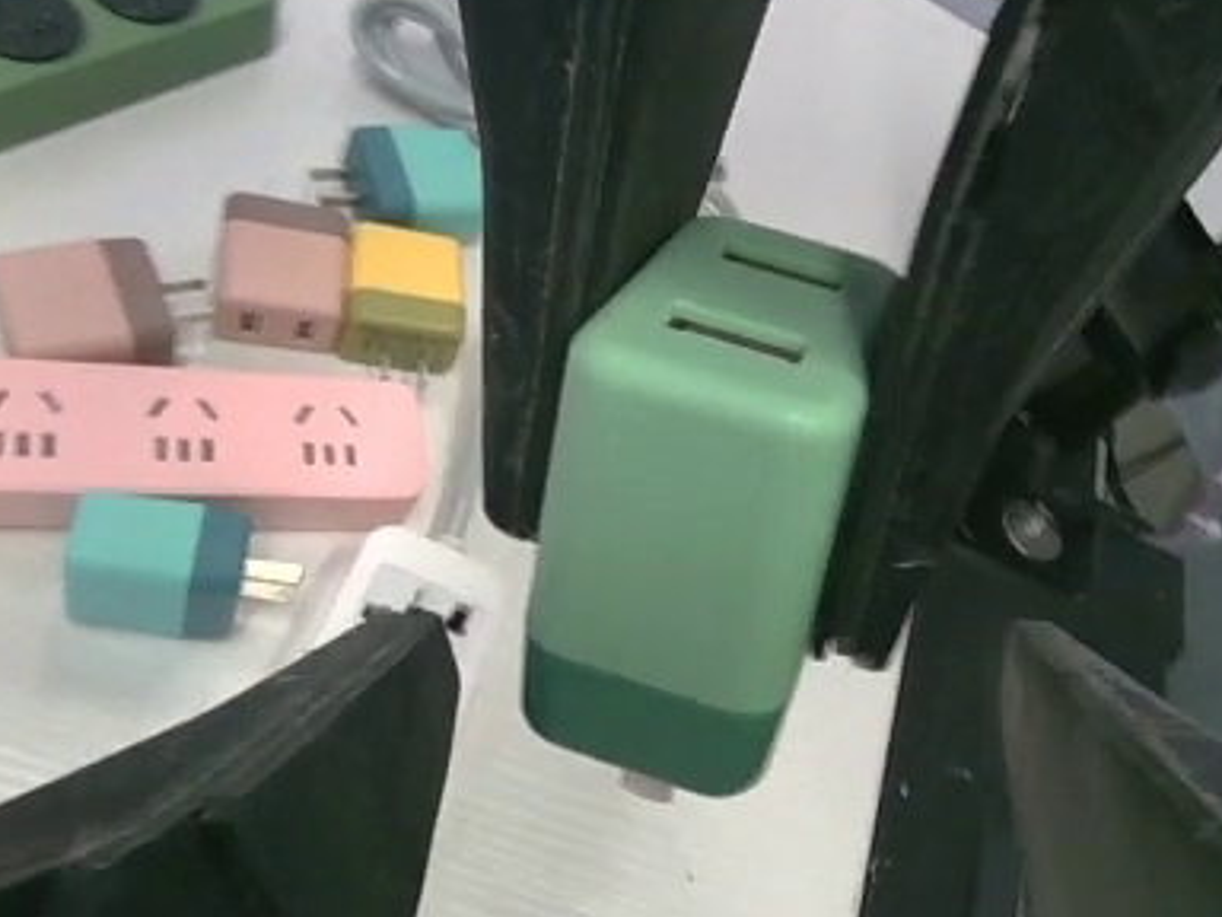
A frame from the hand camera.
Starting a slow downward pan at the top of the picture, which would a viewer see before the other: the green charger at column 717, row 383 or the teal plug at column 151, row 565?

the green charger

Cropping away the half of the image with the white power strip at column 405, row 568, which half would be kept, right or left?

right

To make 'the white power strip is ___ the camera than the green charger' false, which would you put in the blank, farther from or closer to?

closer to

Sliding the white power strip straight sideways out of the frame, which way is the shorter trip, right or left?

left

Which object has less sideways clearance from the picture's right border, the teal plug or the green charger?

the green charger

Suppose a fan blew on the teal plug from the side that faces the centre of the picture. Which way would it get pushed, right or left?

left

